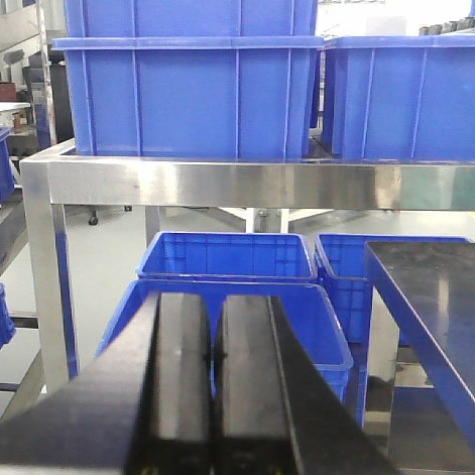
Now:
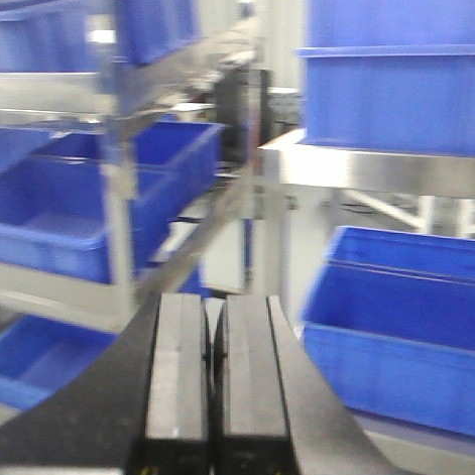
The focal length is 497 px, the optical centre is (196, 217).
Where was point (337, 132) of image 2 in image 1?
[115, 138]
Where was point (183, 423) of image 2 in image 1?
moved
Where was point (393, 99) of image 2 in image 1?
[171, 98]
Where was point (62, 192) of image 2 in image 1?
out of view
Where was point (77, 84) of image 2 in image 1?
out of view
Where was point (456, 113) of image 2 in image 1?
[236, 113]
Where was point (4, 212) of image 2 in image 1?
out of view
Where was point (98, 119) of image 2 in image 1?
out of view
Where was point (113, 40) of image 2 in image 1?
out of view
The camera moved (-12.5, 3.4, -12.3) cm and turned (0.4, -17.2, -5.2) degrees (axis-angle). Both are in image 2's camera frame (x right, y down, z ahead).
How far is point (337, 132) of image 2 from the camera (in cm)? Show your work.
In image 1: (115, 138)
Lens distortion: small
Without the rotation = (115, 138) rotated by (-0.4, 17.2, 5.2) degrees = (273, 141)
Disparity in x = 273 - 337 = -64 px
Pixels from centre = 273 - 196 = 77 px
Depth = (focal length * move right - pixels from centre * move ahead) / disparity = (497 * (-12.5) - 77 * (-12.3)) / (-64) = (-6212.5 - (-947.1)) / (-64) = -5265.4 / (-64) = 82.3 cm
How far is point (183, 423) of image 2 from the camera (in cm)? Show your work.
In image 1: it moved, so can't triangulate
Depth ~ 7.5 cm
